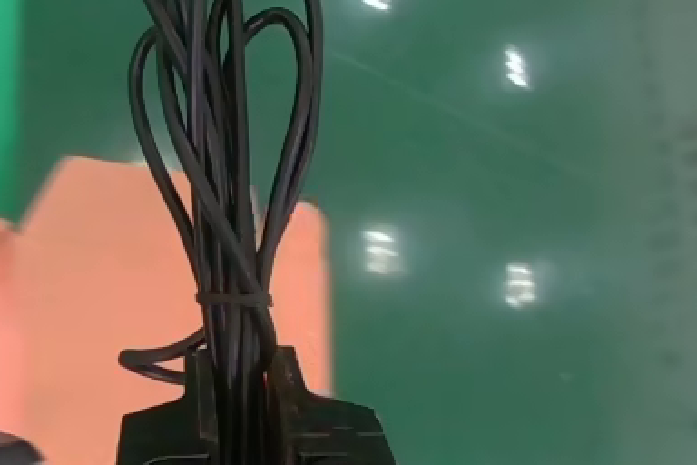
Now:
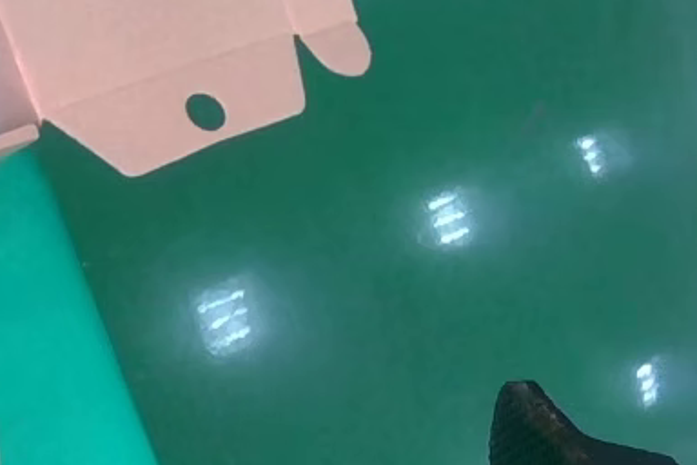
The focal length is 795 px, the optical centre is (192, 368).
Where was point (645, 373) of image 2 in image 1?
out of view
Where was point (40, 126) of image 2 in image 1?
out of view
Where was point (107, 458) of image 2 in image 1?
out of view
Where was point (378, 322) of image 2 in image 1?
out of view
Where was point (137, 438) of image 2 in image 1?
out of view
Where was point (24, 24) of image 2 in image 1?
out of view
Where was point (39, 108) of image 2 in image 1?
out of view
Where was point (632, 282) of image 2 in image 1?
out of view
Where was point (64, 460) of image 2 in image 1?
out of view
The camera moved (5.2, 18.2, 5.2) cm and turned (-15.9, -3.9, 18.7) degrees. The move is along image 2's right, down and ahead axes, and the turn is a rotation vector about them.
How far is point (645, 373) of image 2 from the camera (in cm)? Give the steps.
Same point in image 1: out of view, so can't triangulate
Depth ≈ 66.6 cm
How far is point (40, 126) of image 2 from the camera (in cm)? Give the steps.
Same point in image 1: out of view, so can't triangulate
Depth ≈ 40.4 cm
